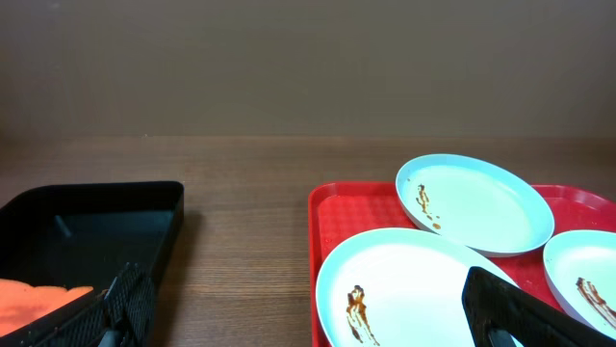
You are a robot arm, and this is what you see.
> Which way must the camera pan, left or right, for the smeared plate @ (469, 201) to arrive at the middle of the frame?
right
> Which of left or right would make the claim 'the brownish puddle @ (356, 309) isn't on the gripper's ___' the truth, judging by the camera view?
left
